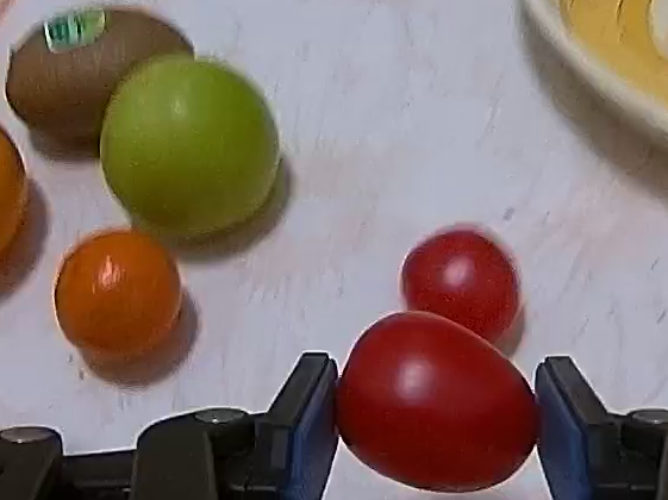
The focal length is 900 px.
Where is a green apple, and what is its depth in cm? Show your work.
Position in the image: (188, 136)
Endpoints: (189, 56), (189, 238)
Size in pixels = 238 - 56 = 182 px
Real size ≈ 5.3 cm
Depth = focal length × real size / size in pixels = 900 × 5.3 / 182 = 26.2 cm
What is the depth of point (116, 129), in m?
0.245
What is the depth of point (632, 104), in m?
0.251
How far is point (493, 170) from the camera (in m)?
0.280
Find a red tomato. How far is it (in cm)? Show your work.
Position in the image: (432, 410)
Endpoints: (401, 481), (474, 334)
Size in pixels = √((474 - 401)² + (481 - 334)²) = 164 px
Real size ≈ 2.6 cm
Depth = focal length × real size / size in pixels = 900 × 2.6 / 164 = 14.3 cm
